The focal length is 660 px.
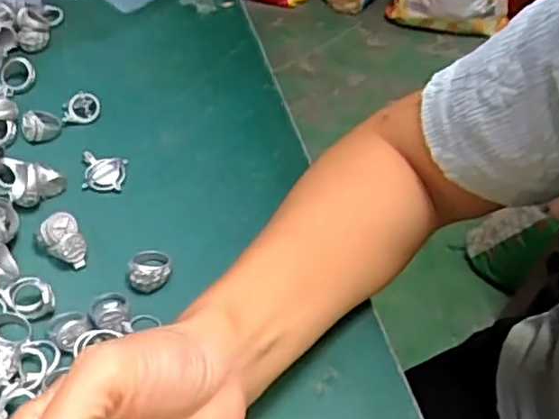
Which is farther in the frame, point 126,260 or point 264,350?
point 126,260

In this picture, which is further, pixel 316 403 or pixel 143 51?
pixel 143 51

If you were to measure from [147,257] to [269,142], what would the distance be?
0.131 m

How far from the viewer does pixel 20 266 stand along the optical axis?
37.4 cm

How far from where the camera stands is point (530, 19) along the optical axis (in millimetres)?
328

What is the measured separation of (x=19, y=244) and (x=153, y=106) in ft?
0.494

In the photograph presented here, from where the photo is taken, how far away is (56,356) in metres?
0.335

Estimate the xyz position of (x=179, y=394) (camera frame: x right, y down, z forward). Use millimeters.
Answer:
(-36, 67, 236)

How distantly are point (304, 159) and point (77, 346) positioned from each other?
0.204m

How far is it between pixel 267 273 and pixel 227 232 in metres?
0.109

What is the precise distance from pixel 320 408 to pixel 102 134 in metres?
0.241

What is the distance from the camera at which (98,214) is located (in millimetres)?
404

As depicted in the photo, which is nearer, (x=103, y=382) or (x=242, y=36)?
(x=103, y=382)

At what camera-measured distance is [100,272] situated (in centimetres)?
37.5

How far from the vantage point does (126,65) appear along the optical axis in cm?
51.2

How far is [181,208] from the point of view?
0.419m

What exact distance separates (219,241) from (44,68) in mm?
215

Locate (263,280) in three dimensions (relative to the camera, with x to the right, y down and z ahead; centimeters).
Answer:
(-0.7, 3.3, 30.1)

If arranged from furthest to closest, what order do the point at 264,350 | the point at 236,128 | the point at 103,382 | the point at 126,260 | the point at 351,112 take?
the point at 351,112 > the point at 236,128 > the point at 126,260 > the point at 264,350 > the point at 103,382

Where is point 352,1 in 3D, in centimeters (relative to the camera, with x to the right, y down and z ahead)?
(21.6, -62.0, 200.0)

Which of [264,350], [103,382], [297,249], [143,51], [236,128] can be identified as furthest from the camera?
[143,51]

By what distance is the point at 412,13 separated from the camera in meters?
1.946

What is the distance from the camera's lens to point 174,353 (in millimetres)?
237
